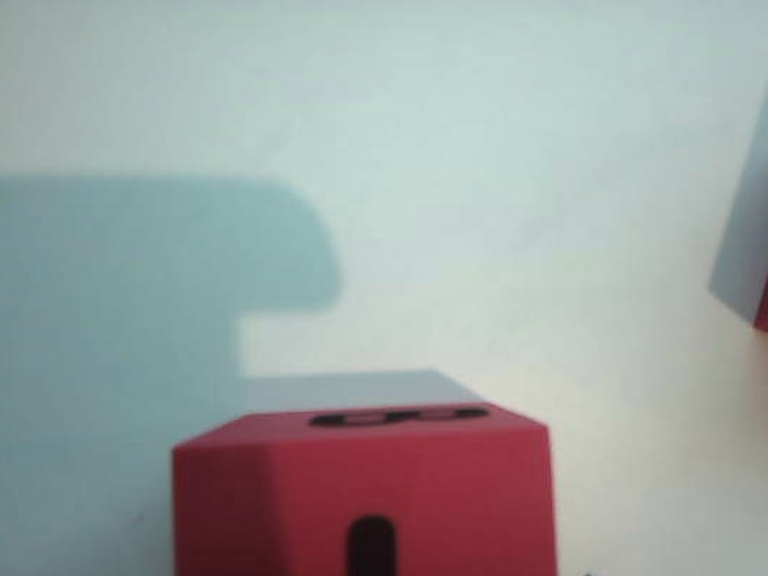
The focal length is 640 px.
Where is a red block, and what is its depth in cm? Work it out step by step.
Position in the image: (365, 554)
Opposite edges: (177, 551), (554, 541)
Apparent span = √((554 − 177)² + (551 − 541)²) = 377 px
True span ≈ 4.9 cm
Depth = focal length × true span ÷ apparent span = 640 × 4.9 ÷ 377 = 8.3 cm
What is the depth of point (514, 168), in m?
0.141
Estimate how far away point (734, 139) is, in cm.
14.6
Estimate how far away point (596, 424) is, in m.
0.140
